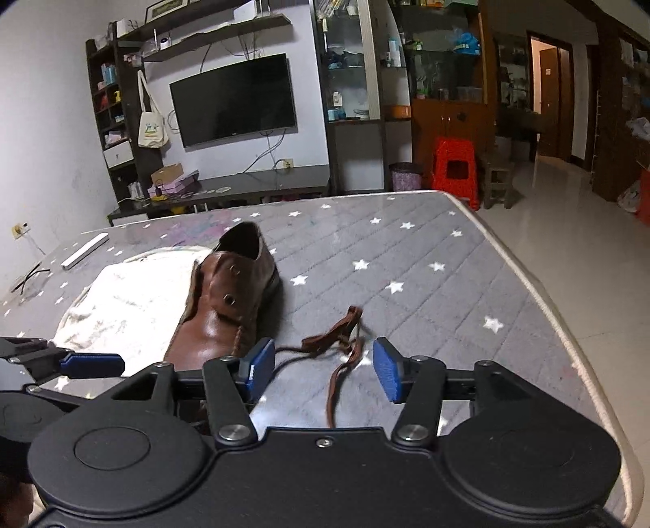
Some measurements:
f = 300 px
the surface at 208,54 range from camera - 1.85 m.
further back: the surface at 516,98 or the surface at 501,156 - The surface at 516,98.
the surface at 427,219 depth - 0.52 m.
camera-to-surface at 239,69 distance - 1.90 m.
measured distance the surface at 208,54 to the surface at 347,117 - 1.31 m.
the surface at 347,117 z-depth - 1.86 m.
the surface at 501,156 to the surface at 516,98 straight line - 2.40 m.
